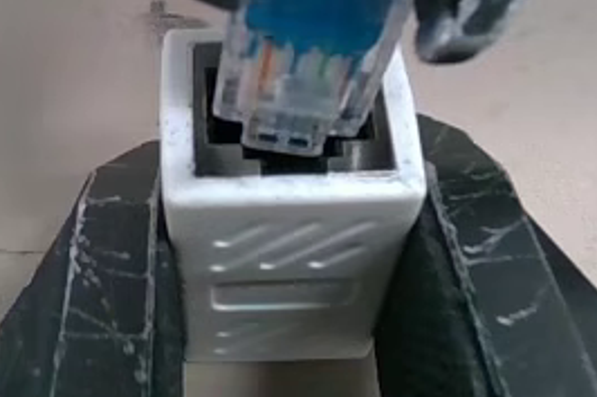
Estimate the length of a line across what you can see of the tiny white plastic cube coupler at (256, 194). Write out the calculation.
True size: about 2.1 cm
Edge pixels: (160, 194), (425, 194)
Apparent size = 425 - 160 = 265 px
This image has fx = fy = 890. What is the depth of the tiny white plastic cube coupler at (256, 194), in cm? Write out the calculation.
Depth = focal length * true size / apparent size = 890 * 2.1 / 265 = 7.1 cm
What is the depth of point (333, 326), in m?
0.09
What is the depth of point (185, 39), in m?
0.08
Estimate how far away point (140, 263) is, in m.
0.07
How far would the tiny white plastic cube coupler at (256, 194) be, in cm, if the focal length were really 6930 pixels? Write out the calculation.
Depth = focal length * true size / apparent size = 6930 * 2.1 / 265 = 54.9 cm
